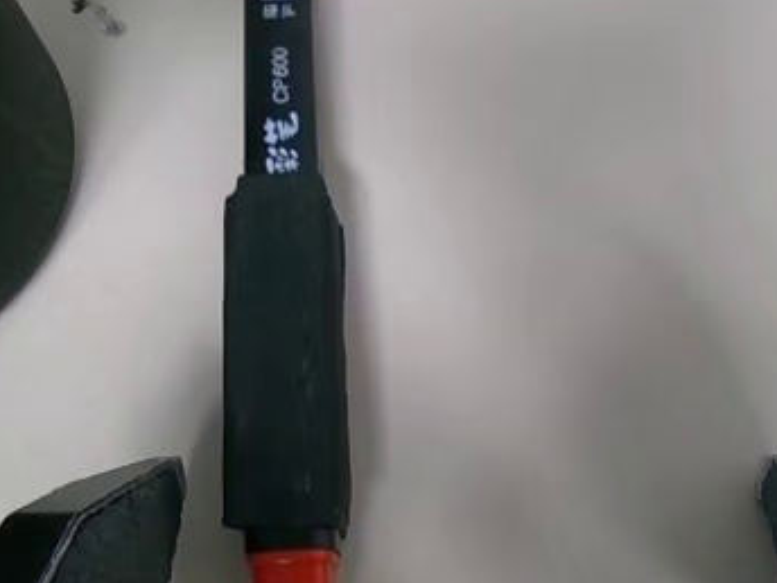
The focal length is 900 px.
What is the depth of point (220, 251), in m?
0.125
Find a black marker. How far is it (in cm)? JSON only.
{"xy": [281, 353], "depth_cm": 11.0}
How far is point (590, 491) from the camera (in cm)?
11.0
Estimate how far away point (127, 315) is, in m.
0.125
